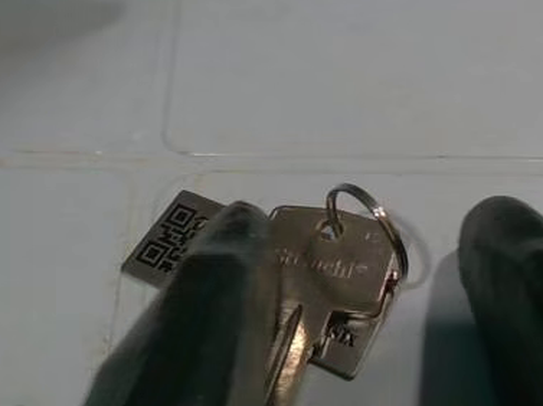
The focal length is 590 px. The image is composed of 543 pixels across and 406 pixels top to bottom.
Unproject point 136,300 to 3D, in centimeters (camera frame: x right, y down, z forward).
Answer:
(-2.4, 1.7, 10.7)

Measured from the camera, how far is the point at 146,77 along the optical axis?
149 mm

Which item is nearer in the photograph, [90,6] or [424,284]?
[424,284]

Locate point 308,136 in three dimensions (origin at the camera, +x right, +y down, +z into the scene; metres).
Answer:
(0.009, -0.015, 0.131)

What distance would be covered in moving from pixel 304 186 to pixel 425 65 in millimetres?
49

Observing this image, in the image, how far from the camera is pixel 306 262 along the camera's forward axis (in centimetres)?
11.2

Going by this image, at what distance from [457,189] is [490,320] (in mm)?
34

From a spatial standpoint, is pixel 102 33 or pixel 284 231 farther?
pixel 102 33

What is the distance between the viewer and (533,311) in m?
0.070

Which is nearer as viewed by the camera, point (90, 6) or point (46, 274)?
point (46, 274)

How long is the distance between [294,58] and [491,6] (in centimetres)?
5.9

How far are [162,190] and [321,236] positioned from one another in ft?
0.115

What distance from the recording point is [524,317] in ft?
0.241

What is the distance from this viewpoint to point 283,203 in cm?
11.9

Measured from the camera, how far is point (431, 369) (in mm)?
94

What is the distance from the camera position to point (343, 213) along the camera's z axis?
115mm

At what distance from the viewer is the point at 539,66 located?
0.456 feet

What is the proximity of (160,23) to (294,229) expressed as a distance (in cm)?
8.0

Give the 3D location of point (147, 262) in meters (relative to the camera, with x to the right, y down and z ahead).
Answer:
(-0.023, 0.011, 0.113)

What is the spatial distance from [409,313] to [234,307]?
4.1 cm

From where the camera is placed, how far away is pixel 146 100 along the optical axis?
5.65 inches
